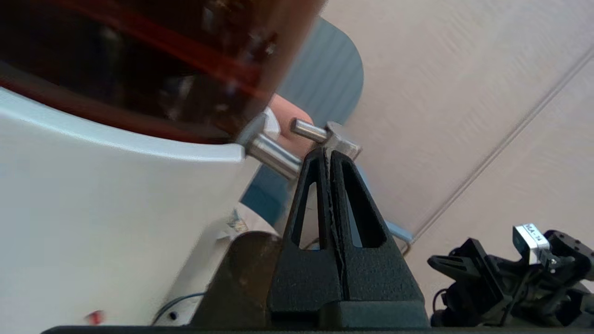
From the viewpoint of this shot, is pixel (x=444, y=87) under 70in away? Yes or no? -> Yes
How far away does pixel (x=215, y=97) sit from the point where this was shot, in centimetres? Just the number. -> 15.2
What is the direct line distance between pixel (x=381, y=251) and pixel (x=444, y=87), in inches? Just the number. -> 34.6
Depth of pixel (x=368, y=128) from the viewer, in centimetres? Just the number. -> 91.9
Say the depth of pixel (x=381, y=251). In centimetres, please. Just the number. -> 8.3
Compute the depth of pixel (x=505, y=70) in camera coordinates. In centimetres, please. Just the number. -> 79.2
